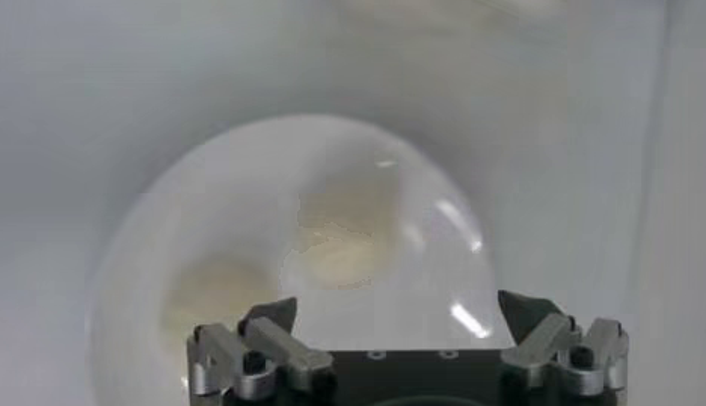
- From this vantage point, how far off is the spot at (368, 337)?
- The camera is 412 mm from the spot at (368, 337).
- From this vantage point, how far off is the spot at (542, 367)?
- The camera is 152 mm from the spot at (542, 367).
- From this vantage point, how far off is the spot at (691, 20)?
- The camera is 491 mm from the spot at (691, 20).
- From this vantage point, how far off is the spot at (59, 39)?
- The camera is 340 mm from the spot at (59, 39).
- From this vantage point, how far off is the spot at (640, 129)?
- The camera is 497 mm from the spot at (640, 129).
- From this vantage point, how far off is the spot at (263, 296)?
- The camera is 383 mm from the spot at (263, 296).
